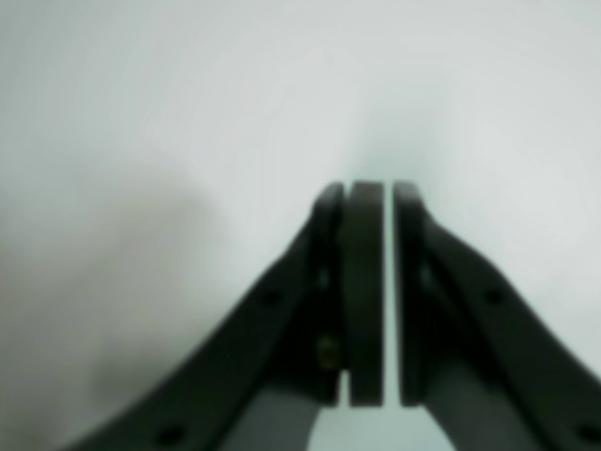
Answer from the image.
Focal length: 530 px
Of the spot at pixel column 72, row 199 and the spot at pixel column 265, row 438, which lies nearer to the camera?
the spot at pixel column 265, row 438
